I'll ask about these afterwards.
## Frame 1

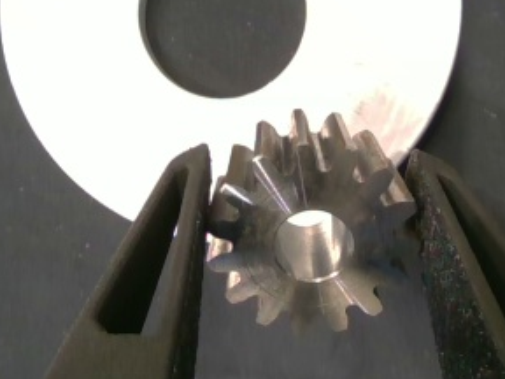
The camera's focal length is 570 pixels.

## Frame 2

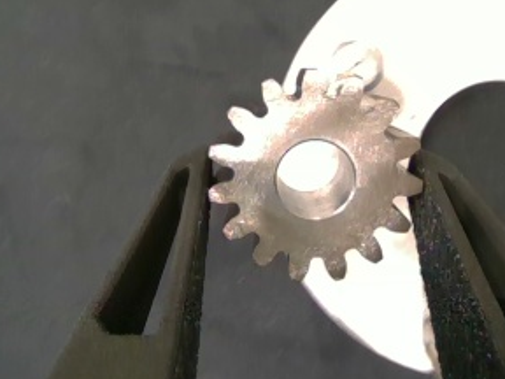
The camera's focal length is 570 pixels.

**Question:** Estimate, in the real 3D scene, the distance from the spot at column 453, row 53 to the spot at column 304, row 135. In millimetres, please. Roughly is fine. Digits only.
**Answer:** 80

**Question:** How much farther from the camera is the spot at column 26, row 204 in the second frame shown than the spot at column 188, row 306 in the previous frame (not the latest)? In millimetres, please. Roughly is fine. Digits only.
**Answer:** 102

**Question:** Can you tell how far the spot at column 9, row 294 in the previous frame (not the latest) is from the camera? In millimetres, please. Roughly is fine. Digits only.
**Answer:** 193

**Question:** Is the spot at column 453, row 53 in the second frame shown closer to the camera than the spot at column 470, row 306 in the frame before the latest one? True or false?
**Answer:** false

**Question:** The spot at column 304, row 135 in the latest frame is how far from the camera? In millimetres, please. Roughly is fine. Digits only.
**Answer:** 110

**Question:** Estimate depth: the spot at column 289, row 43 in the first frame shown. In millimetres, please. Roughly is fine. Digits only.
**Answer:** 172

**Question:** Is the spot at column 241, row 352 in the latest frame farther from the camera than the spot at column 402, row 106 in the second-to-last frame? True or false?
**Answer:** true

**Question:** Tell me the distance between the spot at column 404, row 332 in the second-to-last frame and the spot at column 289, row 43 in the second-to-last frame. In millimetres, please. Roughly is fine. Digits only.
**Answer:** 98

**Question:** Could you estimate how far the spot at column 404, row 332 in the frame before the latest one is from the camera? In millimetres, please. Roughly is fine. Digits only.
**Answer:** 182

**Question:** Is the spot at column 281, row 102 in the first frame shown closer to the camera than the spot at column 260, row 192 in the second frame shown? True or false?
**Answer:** false

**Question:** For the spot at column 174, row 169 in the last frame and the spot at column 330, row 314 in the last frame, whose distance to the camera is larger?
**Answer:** spot at column 330, row 314 in the last frame

